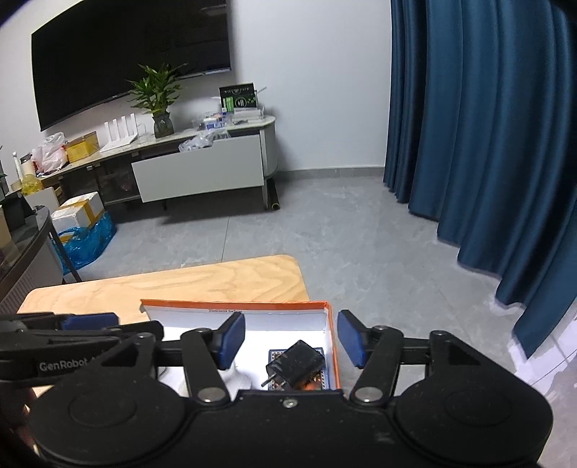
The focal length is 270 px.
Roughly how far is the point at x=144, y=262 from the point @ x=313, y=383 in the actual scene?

About 107.6 centimetres apart.

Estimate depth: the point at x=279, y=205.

About 140.7 centimetres.

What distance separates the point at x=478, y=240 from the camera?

Its depth is about 83.9 centimetres.

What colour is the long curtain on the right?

Dark blue

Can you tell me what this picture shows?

A black robotic gripper is held over an open box with a dark object inside on a wooden table, in a room with a grey floor, desks along the wall, a large dark screen and a blue curtain.

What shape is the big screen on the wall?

Rectangular

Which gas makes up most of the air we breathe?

Nitrogen

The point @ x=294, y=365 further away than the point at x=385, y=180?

no

